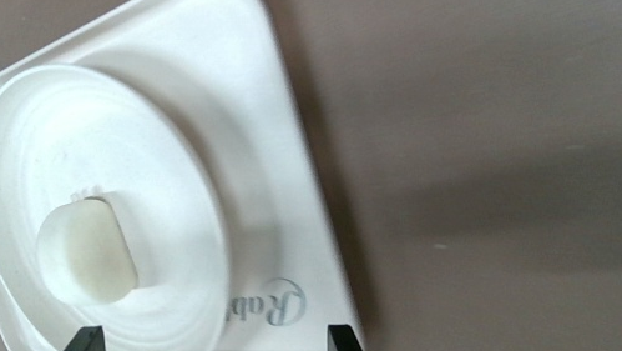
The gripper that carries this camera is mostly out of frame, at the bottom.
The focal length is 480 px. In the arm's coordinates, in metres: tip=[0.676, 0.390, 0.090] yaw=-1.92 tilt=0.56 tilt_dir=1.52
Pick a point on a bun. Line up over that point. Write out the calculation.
Bun: at (90, 251)
Spot straight below the gripper: (313, 247)
Error right in the picture ≈ -0.131 m
Error up in the picture ≈ -0.022 m
Picture right, in the arm's axes = (cos(yaw), sin(yaw)) = (cos(-1.92), sin(-1.92)) = (-0.342, -0.940)
Picture up, in the arm's axes = (-sin(yaw), cos(yaw)) = (0.940, -0.342)
Move = error right * picture right + error up * picture up = -0.131 * (-0.342, -0.940) + (-0.022) * (0.940, -0.342) = (0.024, 0.131) m
Target = tip + move = (0.676, 0.390) + (0.024, 0.131) = (0.700, 0.521) m
Distance to move = sqrt(0.024^2 + 0.131^2) = 0.133 m
Lined up before the move (within 0.02 m)? 0.133 >= 0.02, so no
